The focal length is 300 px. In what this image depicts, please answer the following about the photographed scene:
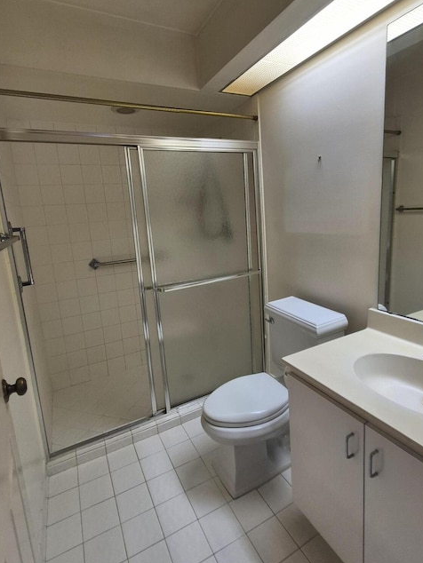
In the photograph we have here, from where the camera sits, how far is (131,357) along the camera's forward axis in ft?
9.57

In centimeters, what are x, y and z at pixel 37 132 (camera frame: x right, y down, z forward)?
(-88, -76, 144)

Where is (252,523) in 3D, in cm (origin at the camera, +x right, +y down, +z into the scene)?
(19, 111, 146)

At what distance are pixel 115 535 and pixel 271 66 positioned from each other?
2.52 metres

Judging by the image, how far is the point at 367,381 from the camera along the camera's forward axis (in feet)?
3.96

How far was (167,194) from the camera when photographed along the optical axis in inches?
73.8

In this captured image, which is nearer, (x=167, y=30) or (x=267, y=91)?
(x=167, y=30)

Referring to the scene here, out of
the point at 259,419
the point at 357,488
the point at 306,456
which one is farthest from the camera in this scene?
the point at 259,419

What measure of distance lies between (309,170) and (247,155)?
22.6 inches

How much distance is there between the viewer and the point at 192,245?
2042mm

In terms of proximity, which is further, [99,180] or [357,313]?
[99,180]

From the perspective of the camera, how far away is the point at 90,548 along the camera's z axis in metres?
1.42

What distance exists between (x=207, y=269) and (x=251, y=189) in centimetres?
68

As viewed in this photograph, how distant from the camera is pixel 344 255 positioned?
161 cm

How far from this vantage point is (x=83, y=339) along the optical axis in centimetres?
269

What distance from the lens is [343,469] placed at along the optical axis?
108cm

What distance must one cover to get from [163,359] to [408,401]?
1.43 metres

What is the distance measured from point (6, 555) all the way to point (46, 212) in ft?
7.45

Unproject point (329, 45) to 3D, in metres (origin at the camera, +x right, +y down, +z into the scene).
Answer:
(0.60, -1.21, 1.44)

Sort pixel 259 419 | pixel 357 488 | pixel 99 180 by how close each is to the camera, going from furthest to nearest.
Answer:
pixel 99 180, pixel 259 419, pixel 357 488

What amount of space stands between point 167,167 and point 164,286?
77 cm

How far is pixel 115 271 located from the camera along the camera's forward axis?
108 inches
